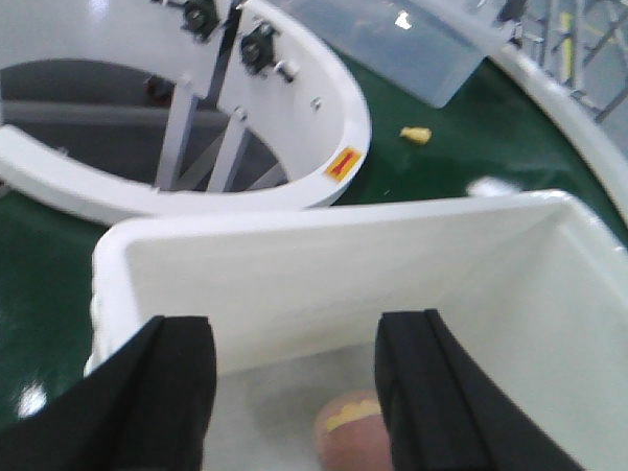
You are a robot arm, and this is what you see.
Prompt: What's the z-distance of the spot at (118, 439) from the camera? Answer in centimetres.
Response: about 7.7 cm

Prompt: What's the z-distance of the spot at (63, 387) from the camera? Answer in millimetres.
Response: about 412 mm

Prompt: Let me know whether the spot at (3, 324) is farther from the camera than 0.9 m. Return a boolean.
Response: false

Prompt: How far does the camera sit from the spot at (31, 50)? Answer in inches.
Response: about 31.7 in

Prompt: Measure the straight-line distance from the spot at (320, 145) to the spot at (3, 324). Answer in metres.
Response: about 0.469 m

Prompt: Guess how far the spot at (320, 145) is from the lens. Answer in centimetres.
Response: about 75.4 cm

